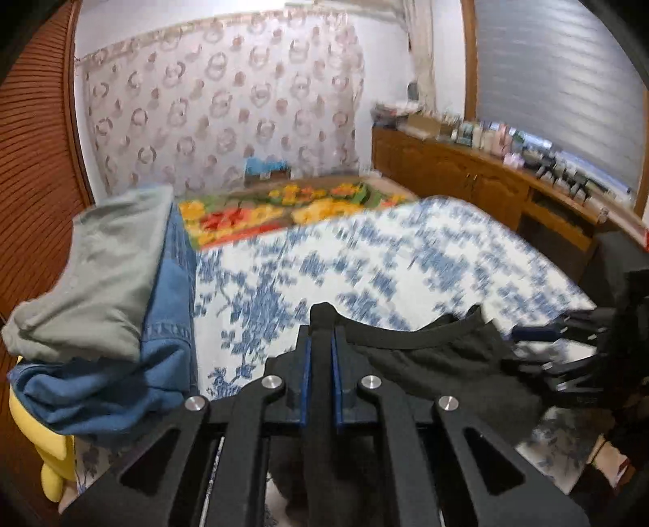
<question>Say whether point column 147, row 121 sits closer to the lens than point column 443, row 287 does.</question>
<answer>No.</answer>
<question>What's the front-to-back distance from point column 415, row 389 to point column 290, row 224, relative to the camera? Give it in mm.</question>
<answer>821</answer>
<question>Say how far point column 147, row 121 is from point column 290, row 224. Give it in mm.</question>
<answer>1502</answer>
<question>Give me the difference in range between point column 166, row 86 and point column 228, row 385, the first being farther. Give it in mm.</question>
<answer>988</answer>
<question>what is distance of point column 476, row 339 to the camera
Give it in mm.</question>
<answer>184</answer>
